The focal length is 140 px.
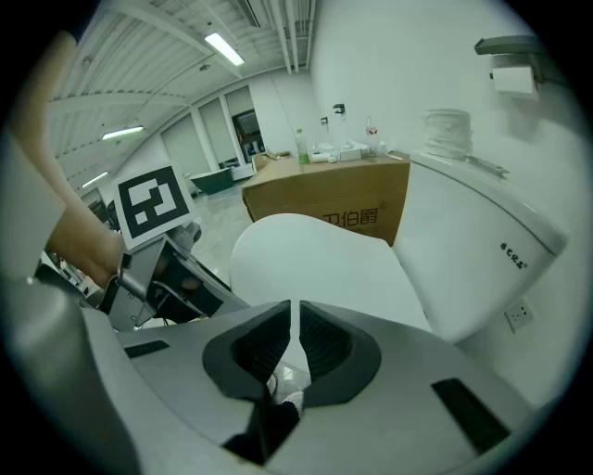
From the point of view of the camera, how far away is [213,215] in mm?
2107

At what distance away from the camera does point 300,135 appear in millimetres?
652

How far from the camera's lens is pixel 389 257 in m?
0.364

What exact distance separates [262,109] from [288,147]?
1141 mm

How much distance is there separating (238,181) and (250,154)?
83.6 centimetres

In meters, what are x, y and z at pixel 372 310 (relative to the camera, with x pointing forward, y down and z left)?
(0.268, 0.172, -0.170)

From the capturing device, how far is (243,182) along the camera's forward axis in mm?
3609

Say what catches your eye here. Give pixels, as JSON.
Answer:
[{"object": "thin slit", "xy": [295, 315]}, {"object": "lid", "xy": [316, 260]}]

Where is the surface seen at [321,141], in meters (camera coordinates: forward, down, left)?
(2.818, -2.099, -0.591)

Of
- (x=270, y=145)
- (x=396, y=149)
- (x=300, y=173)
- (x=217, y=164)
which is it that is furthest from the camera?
(x=217, y=164)

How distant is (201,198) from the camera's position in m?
3.341

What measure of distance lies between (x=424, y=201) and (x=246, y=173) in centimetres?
411.9

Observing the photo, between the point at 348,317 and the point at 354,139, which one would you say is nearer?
the point at 348,317

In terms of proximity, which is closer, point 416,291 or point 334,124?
point 416,291

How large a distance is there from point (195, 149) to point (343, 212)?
14.878ft

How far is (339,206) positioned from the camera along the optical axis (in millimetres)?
560

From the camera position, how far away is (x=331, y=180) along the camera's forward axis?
0.497 m

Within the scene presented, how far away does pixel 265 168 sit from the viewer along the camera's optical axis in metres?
0.770
